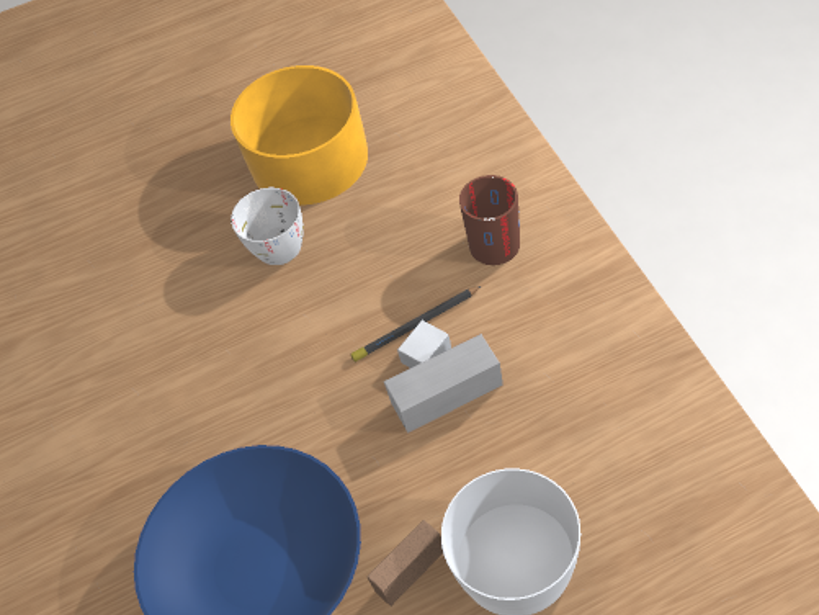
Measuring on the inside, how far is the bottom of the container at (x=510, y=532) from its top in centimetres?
about 5.6 cm
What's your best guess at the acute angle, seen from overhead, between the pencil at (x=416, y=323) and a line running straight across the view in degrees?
about 29 deg
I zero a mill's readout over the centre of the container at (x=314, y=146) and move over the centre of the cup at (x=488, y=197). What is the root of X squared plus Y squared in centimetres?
about 24.2 cm
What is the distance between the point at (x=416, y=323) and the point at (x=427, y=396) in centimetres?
about 10.8 cm
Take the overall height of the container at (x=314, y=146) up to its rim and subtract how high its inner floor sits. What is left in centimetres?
about 7.1 cm
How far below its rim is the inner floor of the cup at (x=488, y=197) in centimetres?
about 6.5 cm
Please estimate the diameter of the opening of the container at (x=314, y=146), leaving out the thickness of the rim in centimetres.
about 12.4 cm
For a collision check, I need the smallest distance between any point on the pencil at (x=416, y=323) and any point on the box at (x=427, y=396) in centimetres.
about 5.7 cm
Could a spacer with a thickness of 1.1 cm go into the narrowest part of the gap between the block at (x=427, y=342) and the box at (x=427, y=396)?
no
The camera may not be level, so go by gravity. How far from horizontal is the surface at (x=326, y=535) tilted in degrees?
about 31 deg
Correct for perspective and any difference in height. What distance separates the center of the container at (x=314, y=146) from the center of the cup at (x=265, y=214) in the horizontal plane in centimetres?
about 12.2 cm
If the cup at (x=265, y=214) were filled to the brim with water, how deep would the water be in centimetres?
about 4.9 cm
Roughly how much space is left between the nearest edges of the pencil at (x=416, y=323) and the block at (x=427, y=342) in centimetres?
about 0.8 cm
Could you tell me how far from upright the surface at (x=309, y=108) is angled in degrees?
about 3 deg
